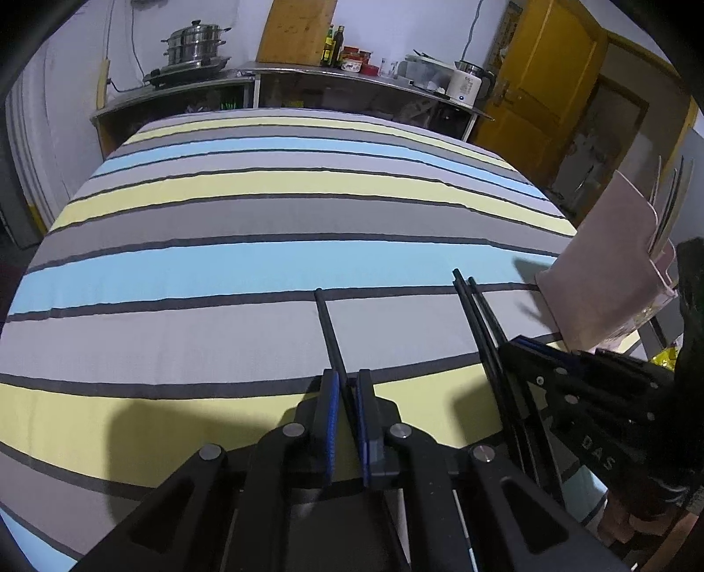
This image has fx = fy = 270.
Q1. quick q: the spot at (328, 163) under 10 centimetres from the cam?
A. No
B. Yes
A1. A. No

